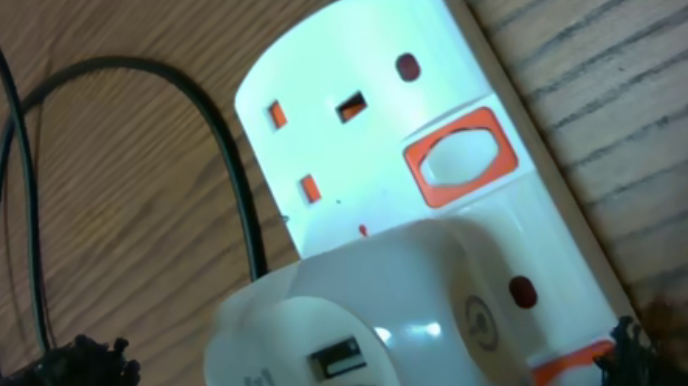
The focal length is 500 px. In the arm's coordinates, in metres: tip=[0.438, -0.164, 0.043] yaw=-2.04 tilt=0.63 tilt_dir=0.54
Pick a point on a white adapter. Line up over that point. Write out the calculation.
White adapter: pixel (385, 348)
Going straight down, the gripper lands at: (363, 367)
Error right in the picture ≈ 0.008 m
Error up in the picture ≈ 0.009 m
Picture right, in the arm's axes = (cos(yaw), sin(yaw)) = (cos(-2.04), sin(-2.04)) = (-0.452, -0.892)
Picture up, in the arm's axes = (-sin(yaw), cos(yaw)) = (0.892, -0.452)
Move = error right * picture right + error up * picture up = 0.008 * (-0.452, -0.892) + 0.009 * (0.892, -0.452) = (0.004, -0.011) m
Target = tip + move = (0.438, -0.164) + (0.004, -0.011) = (0.442, -0.175) m
Length of the move = sqrt(0.004^2 + (-0.011)^2) = 0.012 m
Already lined up (within 0.02 m)? 0.012 < 0.02, so yes
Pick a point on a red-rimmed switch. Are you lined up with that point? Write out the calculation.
Red-rimmed switch: pixel (457, 165)
Going straight down, the gripper lands at: (363, 367)
Error right in the picture ≈ 0.006 m
Error up in the picture ≈ 0.037 m
Picture right, in the arm's axes = (cos(yaw), sin(yaw)) = (cos(-2.04), sin(-2.04)) = (-0.452, -0.892)
Picture up, in the arm's axes = (-sin(yaw), cos(yaw)) = (0.892, -0.452)
Move = error right * picture right + error up * picture up = 0.006 * (-0.452, -0.892) + 0.037 * (0.892, -0.452) = (0.030, -0.022) m
Target = tip + move = (0.438, -0.164) + (0.030, -0.022) = (0.468, -0.186) m
Length of the move = sqrt(0.030^2 + (-0.022)^2) = 0.037 m
Lined up (within 0.02 m)? 0.037 >= 0.02, so no
